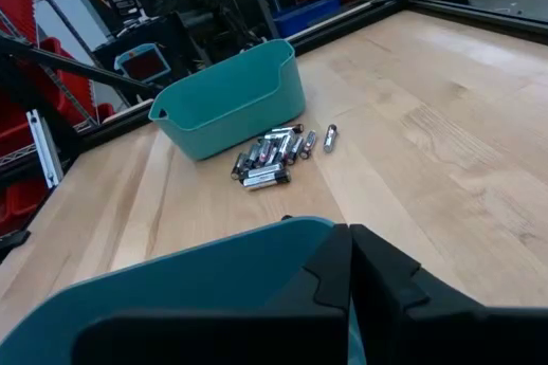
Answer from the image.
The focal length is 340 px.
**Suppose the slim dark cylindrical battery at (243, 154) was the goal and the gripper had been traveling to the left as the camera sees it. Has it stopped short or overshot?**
Stopped short.

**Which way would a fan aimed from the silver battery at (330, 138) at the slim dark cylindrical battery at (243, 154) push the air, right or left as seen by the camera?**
Left.

